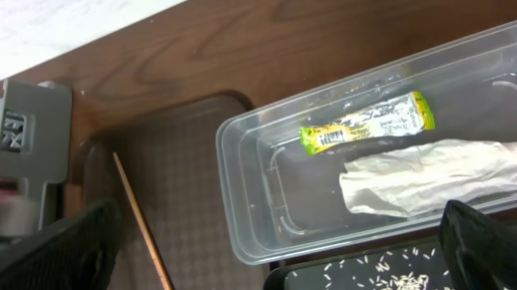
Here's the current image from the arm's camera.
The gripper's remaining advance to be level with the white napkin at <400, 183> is 0.189 m.
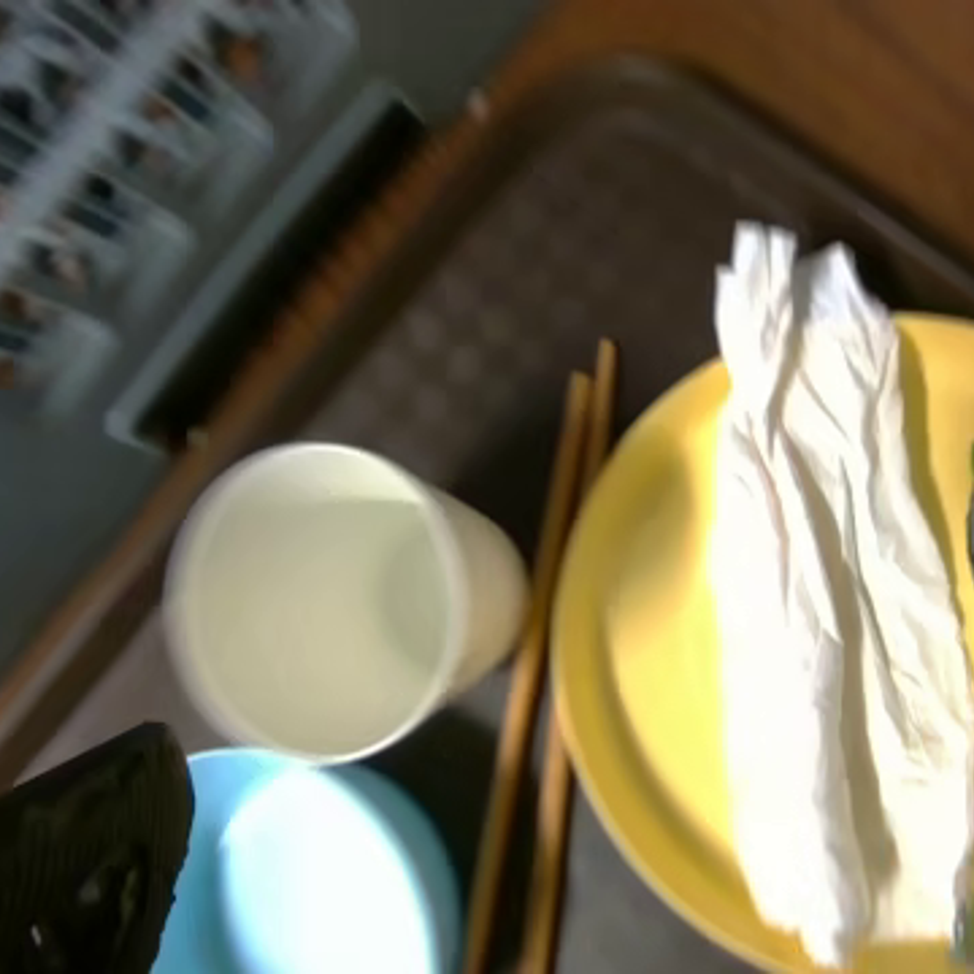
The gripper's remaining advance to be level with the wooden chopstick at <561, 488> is 0.186 m.
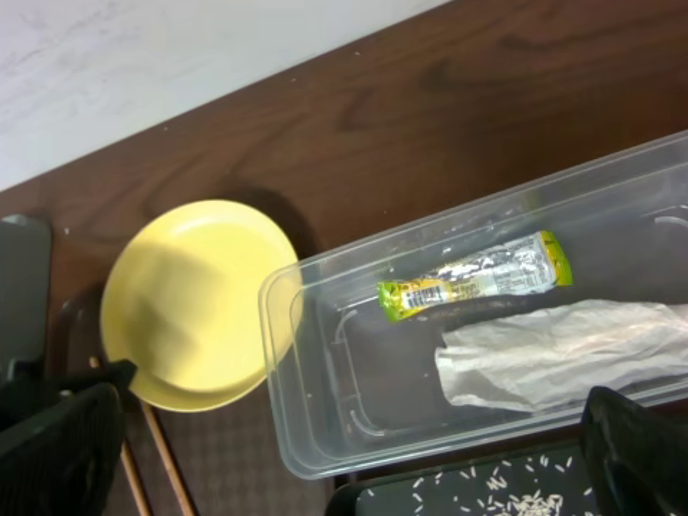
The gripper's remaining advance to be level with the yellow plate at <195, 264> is 0.344 m.
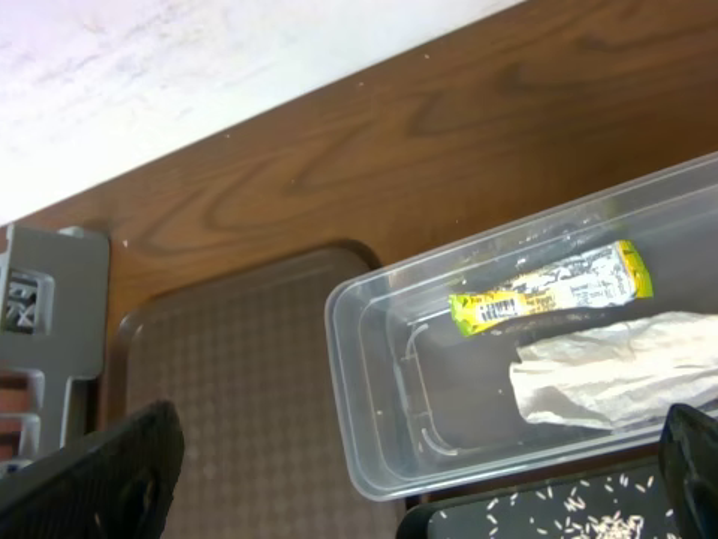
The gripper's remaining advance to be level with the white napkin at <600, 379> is 0.189 m.
